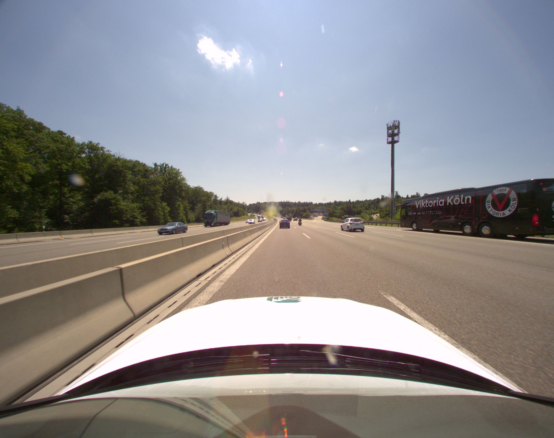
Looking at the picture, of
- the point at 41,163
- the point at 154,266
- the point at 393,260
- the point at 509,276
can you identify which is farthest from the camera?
the point at 41,163

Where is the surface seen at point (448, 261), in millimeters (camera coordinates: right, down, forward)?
(5708, 1467, 7046)

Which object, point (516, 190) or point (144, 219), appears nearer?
point (516, 190)

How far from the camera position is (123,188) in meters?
61.2

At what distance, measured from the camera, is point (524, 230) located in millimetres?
11681

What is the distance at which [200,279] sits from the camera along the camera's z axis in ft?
18.1

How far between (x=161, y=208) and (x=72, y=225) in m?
23.1

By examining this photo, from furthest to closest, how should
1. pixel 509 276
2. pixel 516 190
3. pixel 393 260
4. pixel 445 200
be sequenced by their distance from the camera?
pixel 445 200
pixel 516 190
pixel 393 260
pixel 509 276

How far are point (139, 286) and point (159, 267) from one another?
23.5 inches

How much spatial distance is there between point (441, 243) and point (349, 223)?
35.6ft

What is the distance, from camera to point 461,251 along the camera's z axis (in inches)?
356

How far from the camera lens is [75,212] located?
63.9m

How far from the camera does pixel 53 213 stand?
58.1 meters

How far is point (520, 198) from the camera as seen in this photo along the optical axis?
11.9 metres

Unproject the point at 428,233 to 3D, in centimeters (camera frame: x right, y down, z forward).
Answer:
(1340, 140, 1879)

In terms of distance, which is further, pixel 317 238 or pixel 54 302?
pixel 317 238

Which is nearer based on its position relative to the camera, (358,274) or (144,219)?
(358,274)

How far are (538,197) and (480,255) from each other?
706 cm

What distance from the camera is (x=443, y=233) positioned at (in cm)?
1825

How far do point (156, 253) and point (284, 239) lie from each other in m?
10.3

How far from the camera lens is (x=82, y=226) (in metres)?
50.5

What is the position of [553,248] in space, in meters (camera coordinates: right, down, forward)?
(11.96, 1.34, 9.10)

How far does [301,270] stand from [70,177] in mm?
78837
